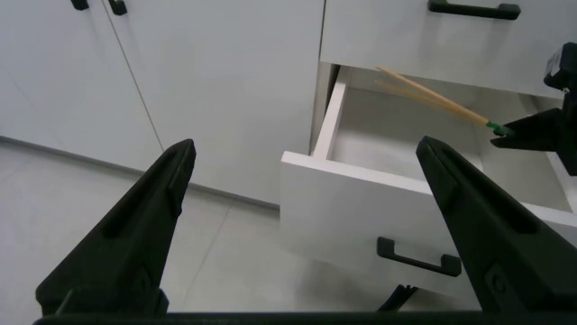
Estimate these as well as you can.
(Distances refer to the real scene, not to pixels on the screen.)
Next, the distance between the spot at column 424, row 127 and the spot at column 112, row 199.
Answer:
about 89 centimetres
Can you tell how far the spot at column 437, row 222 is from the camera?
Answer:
about 34 centimetres
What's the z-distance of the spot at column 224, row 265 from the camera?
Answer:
about 77 centimetres
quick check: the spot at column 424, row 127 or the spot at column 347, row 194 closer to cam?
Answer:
the spot at column 347, row 194
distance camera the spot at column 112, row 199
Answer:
about 90 centimetres
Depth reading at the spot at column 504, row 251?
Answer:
about 8 centimetres
